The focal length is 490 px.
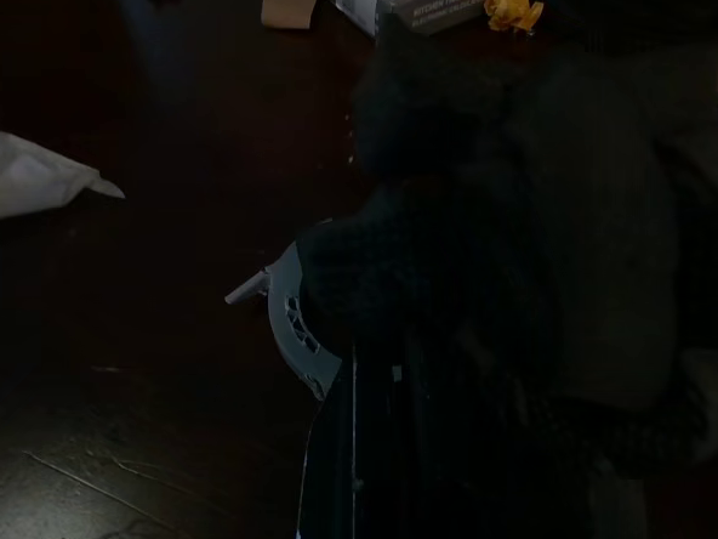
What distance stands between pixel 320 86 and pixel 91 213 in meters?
0.155

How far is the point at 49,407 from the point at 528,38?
357 millimetres

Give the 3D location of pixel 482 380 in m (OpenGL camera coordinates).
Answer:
(0.017, -0.015, -0.068)

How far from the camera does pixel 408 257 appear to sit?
2.92 inches

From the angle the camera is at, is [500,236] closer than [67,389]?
Yes

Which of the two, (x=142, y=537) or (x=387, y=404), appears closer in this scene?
(x=387, y=404)

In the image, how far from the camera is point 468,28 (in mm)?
354

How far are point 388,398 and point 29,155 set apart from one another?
0.742 ft

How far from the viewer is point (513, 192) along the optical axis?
0.060m

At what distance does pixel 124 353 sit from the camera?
0.634 feet

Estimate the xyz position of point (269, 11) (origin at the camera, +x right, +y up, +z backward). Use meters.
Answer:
(-0.064, 0.185, -0.347)

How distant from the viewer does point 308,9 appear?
0.347m

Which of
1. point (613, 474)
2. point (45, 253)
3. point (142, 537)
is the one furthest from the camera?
point (45, 253)

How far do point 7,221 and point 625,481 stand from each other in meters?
0.267

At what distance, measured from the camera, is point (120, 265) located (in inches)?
8.47

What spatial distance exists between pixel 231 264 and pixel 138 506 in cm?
9.6

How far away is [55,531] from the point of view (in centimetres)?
15.9

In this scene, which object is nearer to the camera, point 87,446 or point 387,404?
point 387,404

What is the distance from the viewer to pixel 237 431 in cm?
17.7

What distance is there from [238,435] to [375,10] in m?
0.282

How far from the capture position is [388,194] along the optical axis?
0.250 ft

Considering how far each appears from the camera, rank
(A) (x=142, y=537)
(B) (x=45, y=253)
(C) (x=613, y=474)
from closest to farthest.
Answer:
1. (C) (x=613, y=474)
2. (A) (x=142, y=537)
3. (B) (x=45, y=253)

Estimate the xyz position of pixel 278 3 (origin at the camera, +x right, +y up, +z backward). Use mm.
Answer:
(-59, 193, -351)
